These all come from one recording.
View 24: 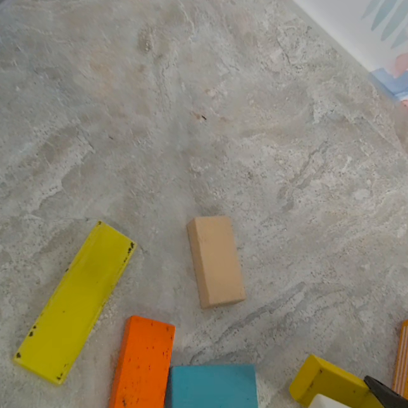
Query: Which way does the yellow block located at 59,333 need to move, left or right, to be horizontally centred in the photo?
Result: right
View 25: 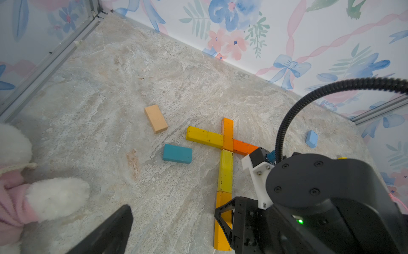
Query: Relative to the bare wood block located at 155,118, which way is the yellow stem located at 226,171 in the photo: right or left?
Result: right
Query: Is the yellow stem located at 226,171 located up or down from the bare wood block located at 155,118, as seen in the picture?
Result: down
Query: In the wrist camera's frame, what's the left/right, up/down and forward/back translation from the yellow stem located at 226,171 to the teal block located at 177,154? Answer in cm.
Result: left: 10.5, up: 3.9, back: 2.4
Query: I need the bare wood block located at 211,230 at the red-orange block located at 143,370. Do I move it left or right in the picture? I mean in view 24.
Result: left
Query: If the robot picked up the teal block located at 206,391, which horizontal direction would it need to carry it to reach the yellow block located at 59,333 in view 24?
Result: left
